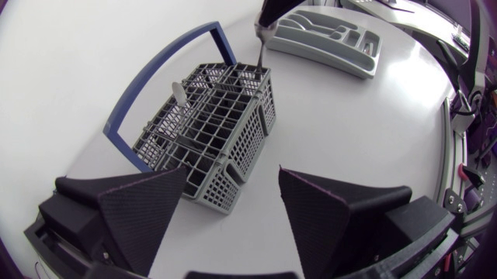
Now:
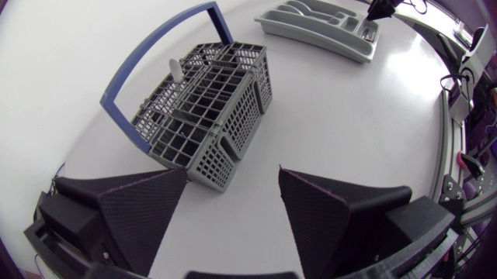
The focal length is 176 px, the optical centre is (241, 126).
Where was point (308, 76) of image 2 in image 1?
[311, 94]
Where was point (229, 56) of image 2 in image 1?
[233, 79]
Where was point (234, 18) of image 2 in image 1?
[236, 33]
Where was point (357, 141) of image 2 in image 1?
[361, 160]
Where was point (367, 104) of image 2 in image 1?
[370, 121]
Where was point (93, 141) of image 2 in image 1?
[95, 156]
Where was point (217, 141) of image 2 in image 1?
[223, 169]
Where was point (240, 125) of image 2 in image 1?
[245, 150]
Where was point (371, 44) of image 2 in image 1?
[373, 59]
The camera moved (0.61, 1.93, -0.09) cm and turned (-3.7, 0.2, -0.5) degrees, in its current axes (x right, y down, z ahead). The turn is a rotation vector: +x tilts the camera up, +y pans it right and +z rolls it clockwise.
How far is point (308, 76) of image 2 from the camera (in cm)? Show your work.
Match in image 1: (311, 94)
Lens distortion: too large to triangulate
Estimated depth ≈ 36.2 cm
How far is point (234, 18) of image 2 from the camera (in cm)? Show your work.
Match in image 1: (236, 33)
Lens distortion: too large to triangulate
Estimated depth ≈ 63.2 cm
